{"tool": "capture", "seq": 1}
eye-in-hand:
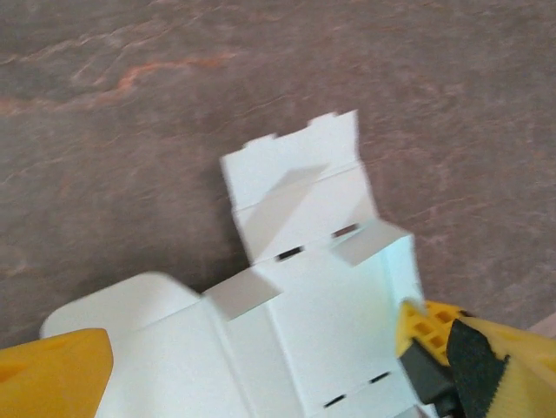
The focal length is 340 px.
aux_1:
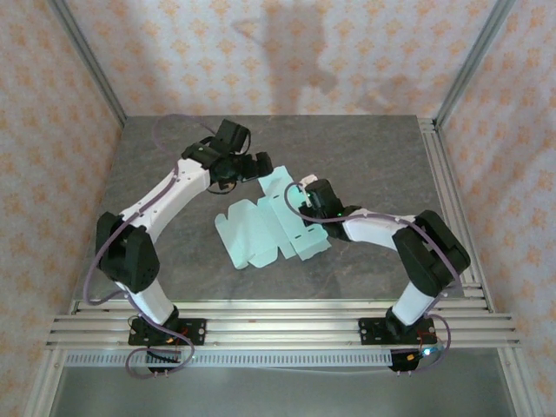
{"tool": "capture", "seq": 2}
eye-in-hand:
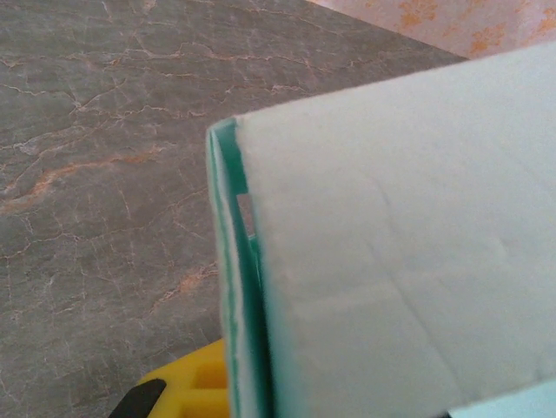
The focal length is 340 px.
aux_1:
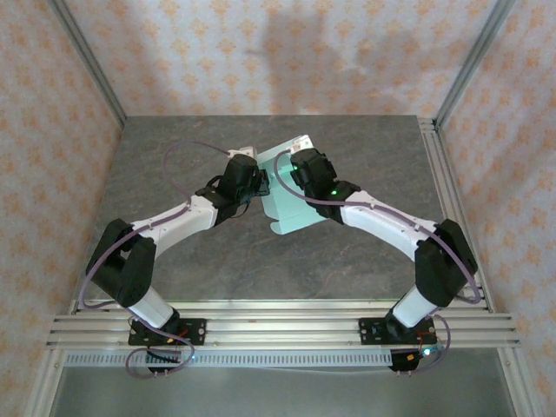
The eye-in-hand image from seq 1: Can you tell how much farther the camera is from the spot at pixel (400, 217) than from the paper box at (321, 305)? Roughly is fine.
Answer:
69 millimetres, approximately.
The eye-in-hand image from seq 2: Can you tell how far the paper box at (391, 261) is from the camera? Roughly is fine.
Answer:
Its depth is about 60 millimetres.
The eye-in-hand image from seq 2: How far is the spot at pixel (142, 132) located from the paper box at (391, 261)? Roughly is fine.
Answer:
Somewhere around 244 millimetres.
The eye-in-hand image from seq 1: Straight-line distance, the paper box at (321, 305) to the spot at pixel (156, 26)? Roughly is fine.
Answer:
approx 237 millimetres
